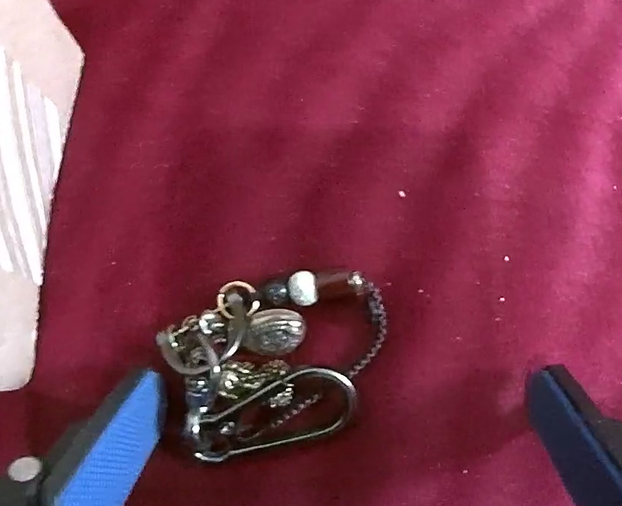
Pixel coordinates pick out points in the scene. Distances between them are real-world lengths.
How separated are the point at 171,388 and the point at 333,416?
43 millimetres

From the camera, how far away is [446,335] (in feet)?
0.379

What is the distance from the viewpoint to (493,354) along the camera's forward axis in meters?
0.113

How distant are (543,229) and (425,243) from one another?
1.40 inches

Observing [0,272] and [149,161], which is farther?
[149,161]

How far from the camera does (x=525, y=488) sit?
104mm

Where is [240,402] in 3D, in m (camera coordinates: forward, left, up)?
(0.109, 0.018, -0.036)

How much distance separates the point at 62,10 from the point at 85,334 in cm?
13.1

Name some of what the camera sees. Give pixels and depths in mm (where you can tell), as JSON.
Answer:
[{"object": "key ring", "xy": [260, 372]}, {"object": "crimson velvet seat cushion", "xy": [510, 91], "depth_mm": 131}]

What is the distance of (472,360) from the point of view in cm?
11.3

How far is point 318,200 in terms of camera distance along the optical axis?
0.126m

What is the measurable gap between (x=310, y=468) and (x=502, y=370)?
0.056 meters

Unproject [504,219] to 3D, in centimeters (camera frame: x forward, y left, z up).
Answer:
(12.2, -5.4, 0.9)

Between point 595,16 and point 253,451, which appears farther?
point 595,16

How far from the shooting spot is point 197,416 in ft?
0.352

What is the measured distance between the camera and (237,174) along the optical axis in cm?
13.0

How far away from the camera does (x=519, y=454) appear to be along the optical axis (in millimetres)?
106
